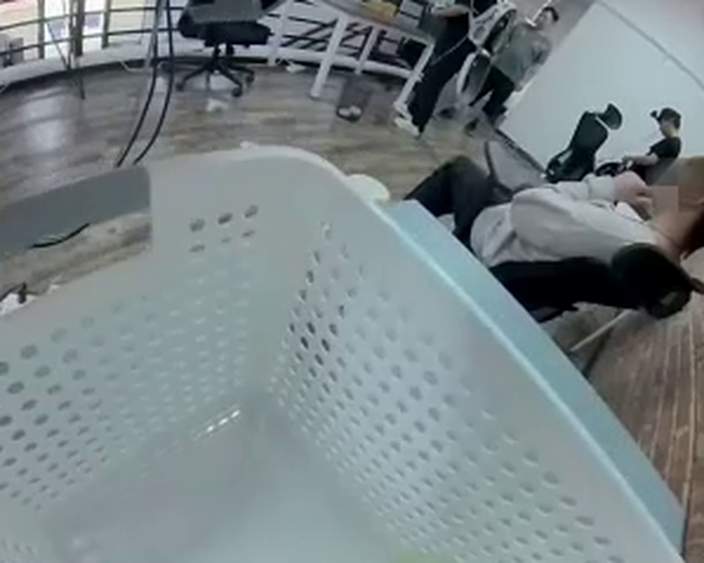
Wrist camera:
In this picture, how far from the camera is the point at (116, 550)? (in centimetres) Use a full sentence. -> Looking through the camera, the point at (116, 550) is about 19.3 cm away.
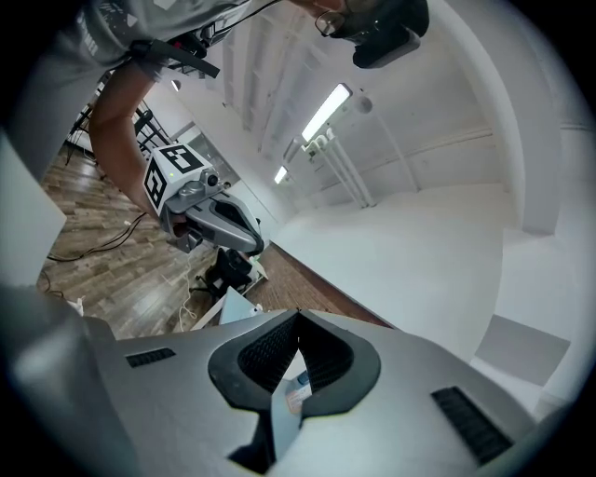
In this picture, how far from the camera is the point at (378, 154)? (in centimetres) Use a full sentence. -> Looking through the camera, the point at (378, 154) is about 172.0 cm away.
